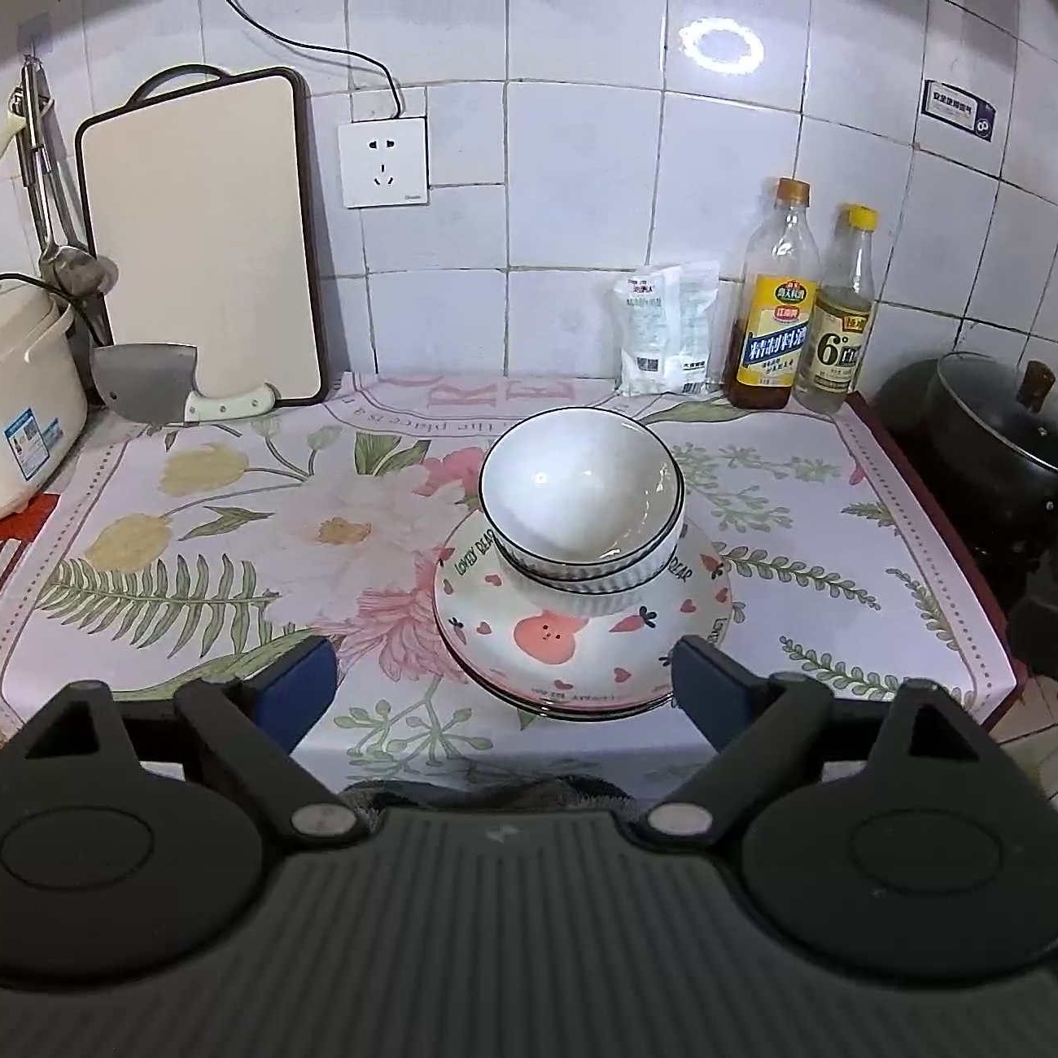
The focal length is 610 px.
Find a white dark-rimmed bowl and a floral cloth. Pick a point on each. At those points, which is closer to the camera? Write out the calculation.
White dark-rimmed bowl: pixel (583, 490), depth: about 41.4 cm
Floral cloth: pixel (190, 553), depth: about 49.3 cm
Comparison: 41.4 < 49.3
Closer to the camera: white dark-rimmed bowl
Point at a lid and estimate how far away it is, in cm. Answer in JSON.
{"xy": [963, 376], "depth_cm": 55.3}
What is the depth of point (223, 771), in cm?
7.1
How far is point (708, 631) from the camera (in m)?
0.385
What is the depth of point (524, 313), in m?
0.658
